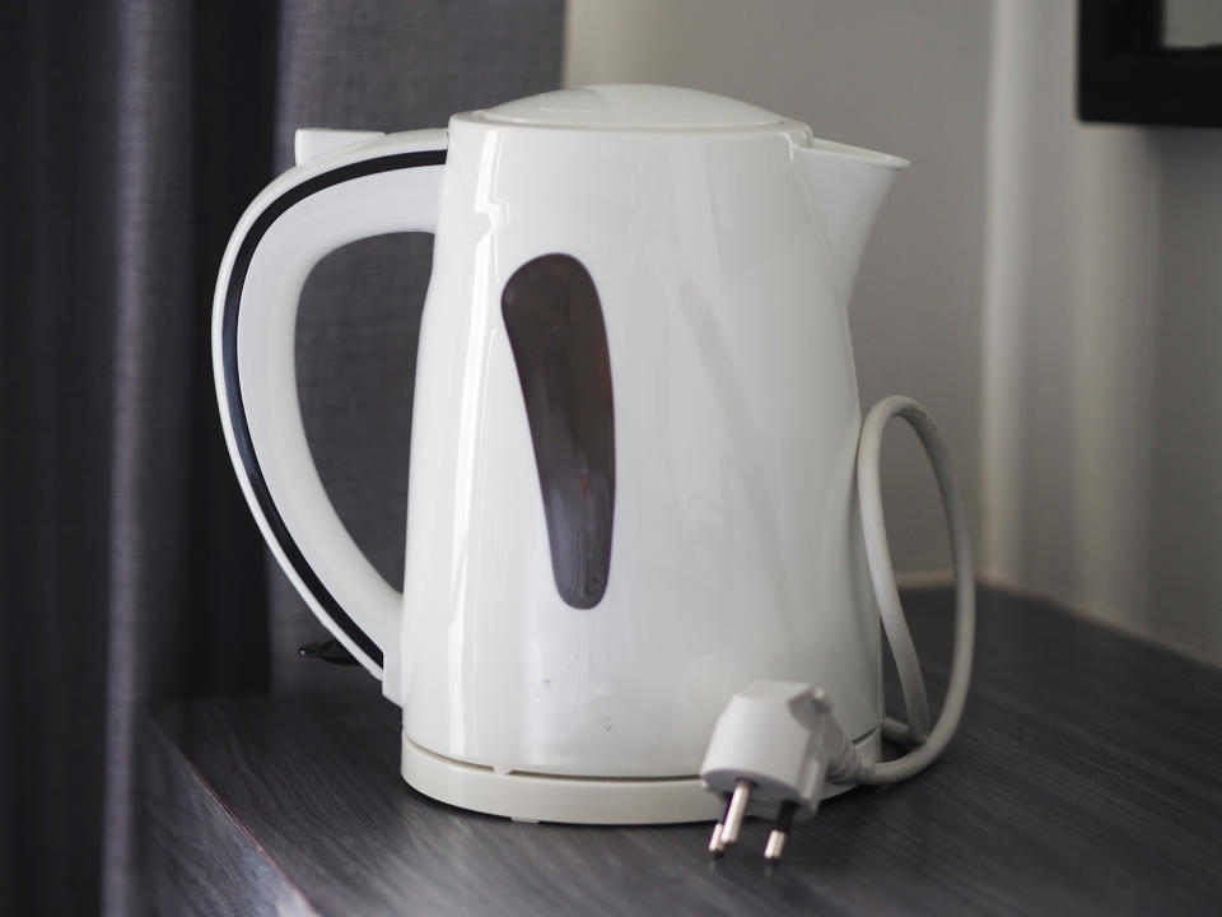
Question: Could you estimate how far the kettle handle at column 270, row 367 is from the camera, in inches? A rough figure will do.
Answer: 29

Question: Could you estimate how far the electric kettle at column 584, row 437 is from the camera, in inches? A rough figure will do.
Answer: 27

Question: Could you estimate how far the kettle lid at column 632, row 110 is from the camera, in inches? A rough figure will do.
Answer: 27

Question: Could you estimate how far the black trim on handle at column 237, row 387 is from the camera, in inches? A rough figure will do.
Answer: 28

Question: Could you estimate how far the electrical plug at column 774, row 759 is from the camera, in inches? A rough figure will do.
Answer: 25

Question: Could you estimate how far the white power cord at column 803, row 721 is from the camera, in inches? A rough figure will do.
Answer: 26

